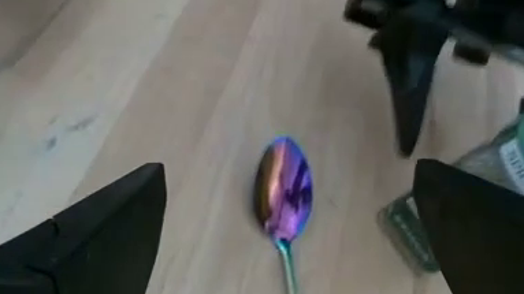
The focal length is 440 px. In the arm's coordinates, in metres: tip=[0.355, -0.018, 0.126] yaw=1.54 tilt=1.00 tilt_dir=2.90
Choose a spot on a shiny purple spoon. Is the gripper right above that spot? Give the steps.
Shiny purple spoon: pixel (282, 188)
Going straight down, the gripper lands at: (183, 291)
Offset right in the image: about 0.045 m
Offset up in the image: about 0.050 m
Image right, in the arm's axes = (cos(yaw), sin(yaw)) = (cos(1.54), sin(1.54)) = (0.031, 1.000)
Image up, in the arm's axes = (-sin(yaw), cos(yaw)) = (-1.000, 0.031)
Move = offset right * image right + offset up * image up = 0.045 * (0.031, 1.000) + 0.050 * (-1.000, 0.031) = (-0.049, 0.047) m
New position = tip + move = (0.355, -0.018) + (-0.049, 0.047) = (0.306, 0.029) m
Length of the move = sqrt((-0.049)^2 + 0.047^2) = 0.068 m
Lined up (within 0.02 m)? 0.068 >= 0.02, so no
